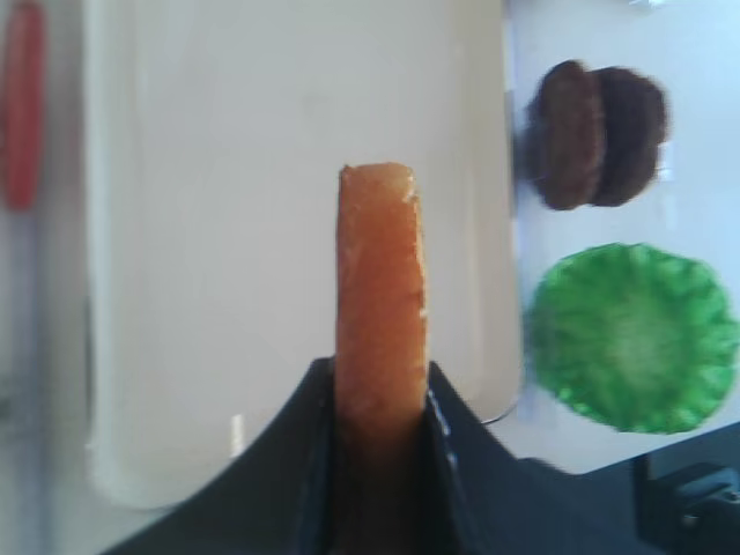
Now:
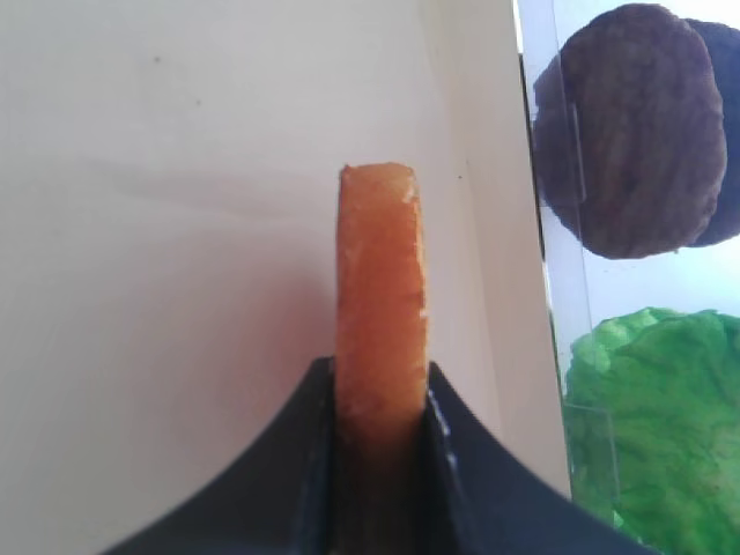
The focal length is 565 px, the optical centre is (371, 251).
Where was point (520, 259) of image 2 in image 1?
[500, 205]
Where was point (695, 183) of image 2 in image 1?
[586, 160]
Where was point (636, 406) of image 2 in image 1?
[573, 307]
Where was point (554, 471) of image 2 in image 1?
[511, 332]
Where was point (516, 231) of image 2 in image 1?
[499, 189]
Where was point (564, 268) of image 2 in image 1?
[532, 217]
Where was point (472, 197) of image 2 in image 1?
[475, 168]
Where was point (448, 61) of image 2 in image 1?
[467, 92]
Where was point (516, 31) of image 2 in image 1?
[506, 77]
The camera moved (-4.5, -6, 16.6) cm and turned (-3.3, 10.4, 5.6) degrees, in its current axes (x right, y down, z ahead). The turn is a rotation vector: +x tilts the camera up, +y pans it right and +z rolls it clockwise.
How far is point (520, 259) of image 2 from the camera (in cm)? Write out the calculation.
Match in image 1: (500, 205)
Lens distortion: small
Without the rotation = (500, 205) rotated by (3.3, -10.4, -5.6) degrees = (389, 166)
Shift in x = 389 - 520 = -131 px
Pixels from centre = 389 - 371 = 18 px
Depth = (focal length × move right - pixels from centre × move ahead) / shift = (565 × (-4.5) - 18 × 16.6) / (-131) = (-2542.5 - 298.8) / (-131) = -2841.3 / (-131) = 21.7 cm
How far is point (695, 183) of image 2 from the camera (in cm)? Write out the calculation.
Match in image 1: (586, 160)
Lens distortion: small
Without the rotation = (586, 160) rotated by (3.3, -10.4, -5.6) degrees = (466, 117)
Shift in x = 466 - 695 = -229 px
Pixels from centre = 466 - 371 = 95 px
Depth = (focal length × move right - pixels from centre × move ahead) / shift = (565 × (-4.5) - 95 × 16.6) / (-229) = (-2542.5 - 1577) / (-229) = -4119.5 / (-229) = 18.0 cm
